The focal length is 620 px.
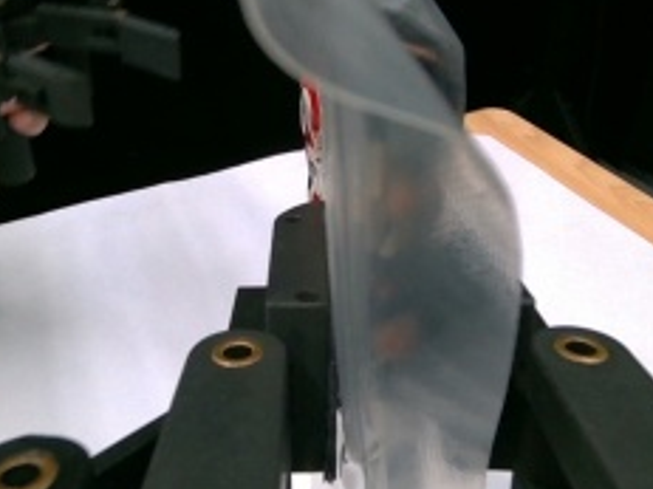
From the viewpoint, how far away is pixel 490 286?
0.226 ft

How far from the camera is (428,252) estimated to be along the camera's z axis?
2.64 inches

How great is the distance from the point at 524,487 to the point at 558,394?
1.9cm

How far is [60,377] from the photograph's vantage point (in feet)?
1.314

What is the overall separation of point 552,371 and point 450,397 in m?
0.012

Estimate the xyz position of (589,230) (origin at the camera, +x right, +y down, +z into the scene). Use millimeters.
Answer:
(211, -12, 495)

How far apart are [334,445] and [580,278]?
1.355 ft

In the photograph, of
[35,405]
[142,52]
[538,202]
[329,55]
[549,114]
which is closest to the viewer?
[329,55]

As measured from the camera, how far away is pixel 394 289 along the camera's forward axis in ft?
0.225

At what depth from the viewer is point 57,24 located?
0.317 meters

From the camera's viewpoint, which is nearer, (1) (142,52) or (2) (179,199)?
(1) (142,52)

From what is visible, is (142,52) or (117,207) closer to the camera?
(142,52)

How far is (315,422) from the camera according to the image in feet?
0.265

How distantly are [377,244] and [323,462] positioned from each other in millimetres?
33

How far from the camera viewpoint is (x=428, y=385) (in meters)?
0.074

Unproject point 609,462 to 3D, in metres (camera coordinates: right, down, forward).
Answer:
(0.025, 0.020, 0.057)

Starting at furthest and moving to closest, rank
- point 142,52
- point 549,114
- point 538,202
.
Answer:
1. point 549,114
2. point 538,202
3. point 142,52

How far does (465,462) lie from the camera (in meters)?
0.078

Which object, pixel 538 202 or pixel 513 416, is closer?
pixel 513 416

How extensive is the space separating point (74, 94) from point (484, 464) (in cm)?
23.9

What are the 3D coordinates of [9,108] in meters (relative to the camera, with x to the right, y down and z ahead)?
(-0.180, -0.077, 0.342)

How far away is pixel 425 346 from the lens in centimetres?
7.2
